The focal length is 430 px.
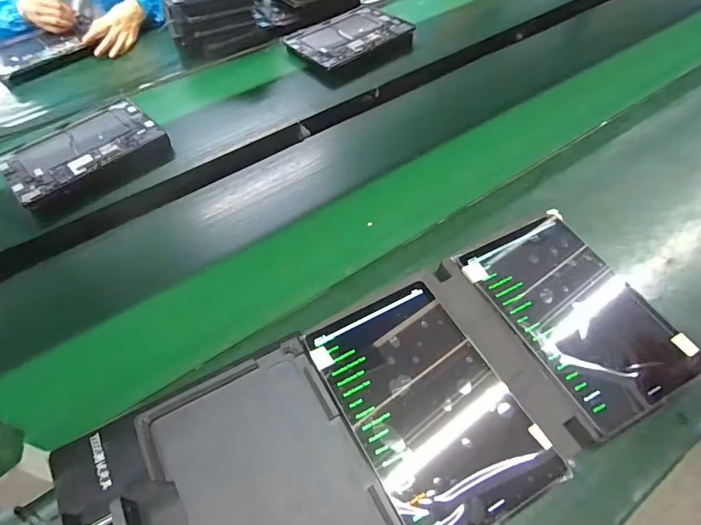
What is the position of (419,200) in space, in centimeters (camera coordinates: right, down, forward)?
(11.2, -9.9, 70.9)

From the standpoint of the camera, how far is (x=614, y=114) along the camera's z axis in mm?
826

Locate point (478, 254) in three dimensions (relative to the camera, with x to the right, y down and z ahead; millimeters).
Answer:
(168, -10, 571)

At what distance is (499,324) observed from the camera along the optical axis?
0.515m

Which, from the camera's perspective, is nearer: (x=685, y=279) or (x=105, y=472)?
(x=105, y=472)

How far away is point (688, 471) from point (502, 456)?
1.147 m

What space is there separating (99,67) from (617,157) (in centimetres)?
109.2

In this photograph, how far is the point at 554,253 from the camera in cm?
57.6

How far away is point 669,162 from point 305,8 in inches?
31.96

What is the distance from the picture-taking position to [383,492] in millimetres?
403

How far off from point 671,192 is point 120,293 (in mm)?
935

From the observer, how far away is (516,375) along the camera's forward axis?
0.476 metres

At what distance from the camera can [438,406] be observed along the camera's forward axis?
0.452m

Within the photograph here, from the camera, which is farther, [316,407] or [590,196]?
[590,196]

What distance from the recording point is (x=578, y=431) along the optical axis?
0.449 meters

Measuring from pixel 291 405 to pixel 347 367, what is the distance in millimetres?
73

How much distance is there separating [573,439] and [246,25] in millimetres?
1007

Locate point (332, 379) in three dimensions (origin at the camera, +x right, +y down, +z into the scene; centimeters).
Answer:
(-2.0, 12.8, 46.5)

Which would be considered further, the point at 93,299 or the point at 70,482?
the point at 93,299

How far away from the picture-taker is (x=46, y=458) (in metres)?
0.418

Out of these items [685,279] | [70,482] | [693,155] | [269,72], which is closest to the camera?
[70,482]

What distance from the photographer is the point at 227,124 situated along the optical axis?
0.883 metres

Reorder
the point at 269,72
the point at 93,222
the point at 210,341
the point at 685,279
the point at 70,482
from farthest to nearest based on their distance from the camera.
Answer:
1. the point at 269,72
2. the point at 93,222
3. the point at 685,279
4. the point at 210,341
5. the point at 70,482
